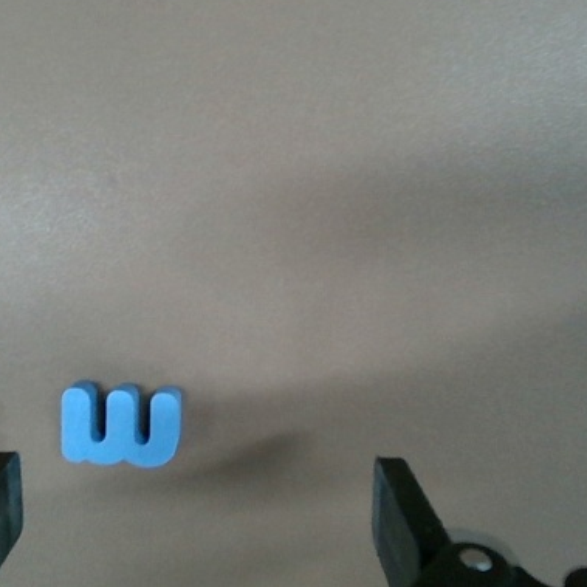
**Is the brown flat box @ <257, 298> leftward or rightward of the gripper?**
brown flat box not found

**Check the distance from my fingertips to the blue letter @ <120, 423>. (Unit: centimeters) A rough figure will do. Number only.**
4

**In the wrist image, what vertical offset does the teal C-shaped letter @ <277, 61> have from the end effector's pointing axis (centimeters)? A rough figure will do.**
teal C-shaped letter not visible

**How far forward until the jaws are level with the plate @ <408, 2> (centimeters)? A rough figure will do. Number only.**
plate not visible

